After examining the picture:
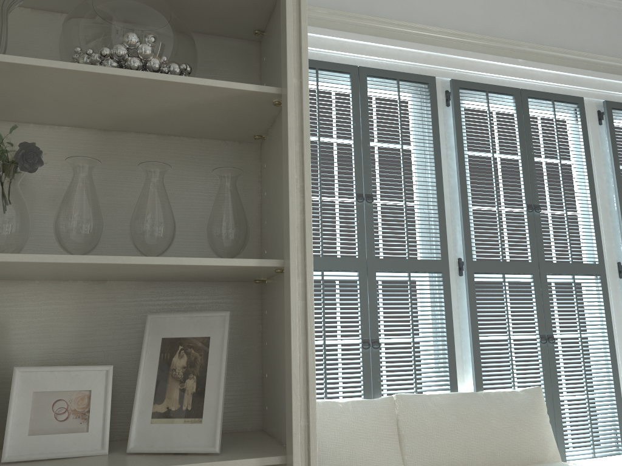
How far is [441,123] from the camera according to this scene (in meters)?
2.82

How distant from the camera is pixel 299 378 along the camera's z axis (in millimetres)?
1106

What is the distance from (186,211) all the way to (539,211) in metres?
2.04

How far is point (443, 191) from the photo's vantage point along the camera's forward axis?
267 cm

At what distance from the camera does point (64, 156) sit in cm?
141

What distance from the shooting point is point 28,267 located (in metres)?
1.11

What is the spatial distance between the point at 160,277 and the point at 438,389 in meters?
1.61

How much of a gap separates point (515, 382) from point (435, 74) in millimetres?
1642

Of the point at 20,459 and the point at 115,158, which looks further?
the point at 115,158

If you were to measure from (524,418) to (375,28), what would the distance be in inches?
79.3

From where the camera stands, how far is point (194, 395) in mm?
1189

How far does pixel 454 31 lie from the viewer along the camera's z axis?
286cm

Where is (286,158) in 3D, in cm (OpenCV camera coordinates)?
(-5, -17, 120)

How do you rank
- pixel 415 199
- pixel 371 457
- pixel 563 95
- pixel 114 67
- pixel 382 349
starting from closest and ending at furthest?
1. pixel 114 67
2. pixel 371 457
3. pixel 382 349
4. pixel 415 199
5. pixel 563 95

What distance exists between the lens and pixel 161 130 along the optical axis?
146 cm

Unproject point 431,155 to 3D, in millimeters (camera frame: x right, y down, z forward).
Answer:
(619, -398, 2765)

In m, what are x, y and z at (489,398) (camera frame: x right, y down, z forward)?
(0.81, 0.75, 2.45)

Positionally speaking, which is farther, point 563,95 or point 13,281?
point 563,95

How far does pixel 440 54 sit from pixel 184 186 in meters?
1.87

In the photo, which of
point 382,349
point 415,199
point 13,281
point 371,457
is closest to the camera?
point 13,281

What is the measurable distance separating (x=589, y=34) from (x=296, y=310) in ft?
9.92

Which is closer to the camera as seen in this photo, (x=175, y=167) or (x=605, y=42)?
(x=175, y=167)

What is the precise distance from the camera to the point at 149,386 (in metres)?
1.21
